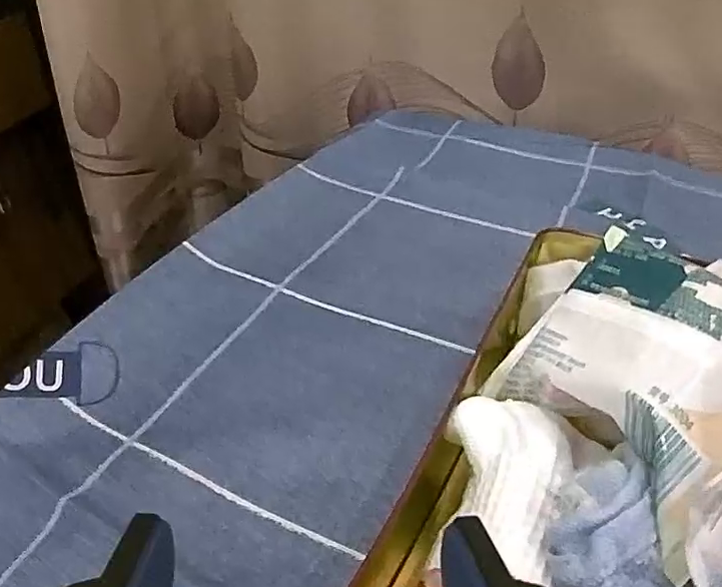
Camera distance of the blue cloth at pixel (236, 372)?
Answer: Around 28.9 centimeters.
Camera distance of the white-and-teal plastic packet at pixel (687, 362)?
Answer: Around 15.7 centimeters.
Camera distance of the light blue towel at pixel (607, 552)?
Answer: Around 14.0 centimeters.
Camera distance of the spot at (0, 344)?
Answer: Around 74.6 centimeters.
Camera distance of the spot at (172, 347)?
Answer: Around 30.3 centimeters.
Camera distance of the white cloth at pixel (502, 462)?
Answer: Around 18.3 centimeters.
